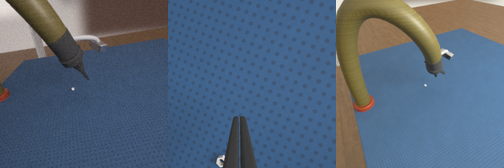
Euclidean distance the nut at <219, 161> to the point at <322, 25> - 164 millimetres
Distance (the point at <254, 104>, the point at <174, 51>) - 103 millimetres
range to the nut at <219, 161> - 150 millimetres
